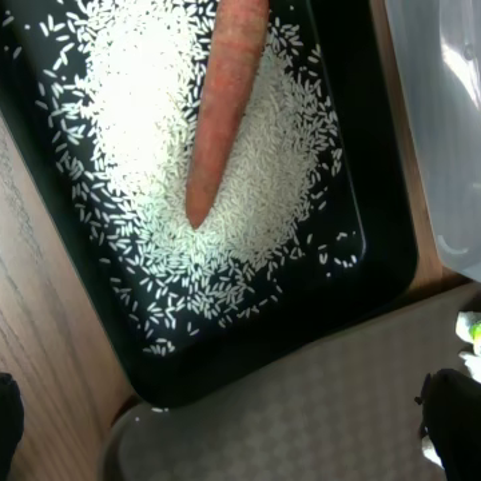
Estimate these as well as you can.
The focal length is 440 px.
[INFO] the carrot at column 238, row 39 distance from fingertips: 18.0 cm
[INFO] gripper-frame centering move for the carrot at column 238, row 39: 0.9 cm to the right and 6.8 cm up
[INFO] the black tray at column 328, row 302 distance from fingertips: 21.2 cm
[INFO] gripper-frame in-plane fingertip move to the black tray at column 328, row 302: 7.3 cm to the right and 9.4 cm down
